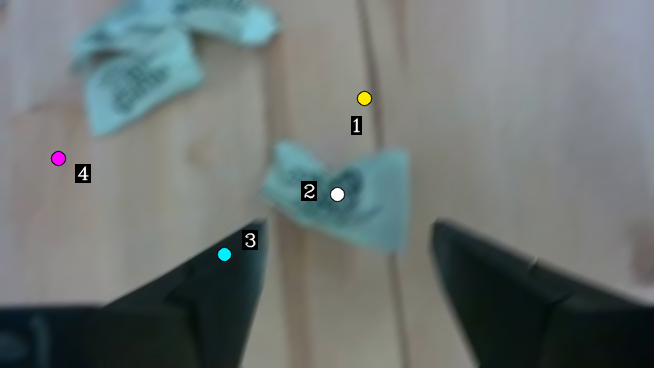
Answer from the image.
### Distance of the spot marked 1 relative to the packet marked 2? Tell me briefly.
Close to 4 centimeters.

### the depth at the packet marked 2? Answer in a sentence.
Its depth is about 12 centimeters.

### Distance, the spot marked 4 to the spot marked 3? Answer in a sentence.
I get 13 centimeters.

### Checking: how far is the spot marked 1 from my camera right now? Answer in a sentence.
It's roughly 13 centimeters from the lens.

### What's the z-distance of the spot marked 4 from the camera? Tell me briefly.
About 16 centimeters from the camera.

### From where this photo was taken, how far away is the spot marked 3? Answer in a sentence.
I'd say 8 centimeters.

